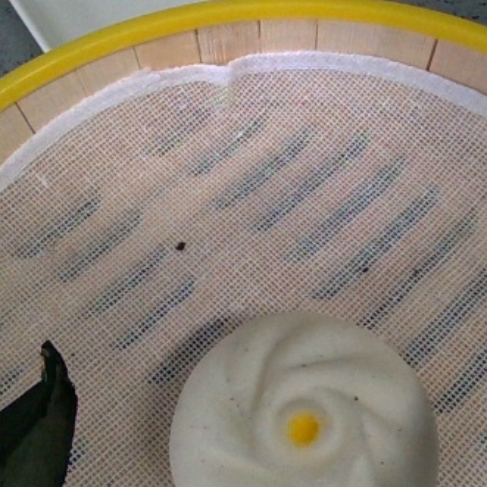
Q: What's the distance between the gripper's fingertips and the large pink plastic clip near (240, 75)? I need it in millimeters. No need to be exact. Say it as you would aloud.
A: Not in the image
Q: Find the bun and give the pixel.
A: (303, 446)
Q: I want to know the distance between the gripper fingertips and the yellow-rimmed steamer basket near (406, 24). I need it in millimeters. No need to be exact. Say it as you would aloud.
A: One hundred four millimetres
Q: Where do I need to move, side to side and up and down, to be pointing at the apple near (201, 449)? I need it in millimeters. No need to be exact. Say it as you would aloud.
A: Can't see any apple
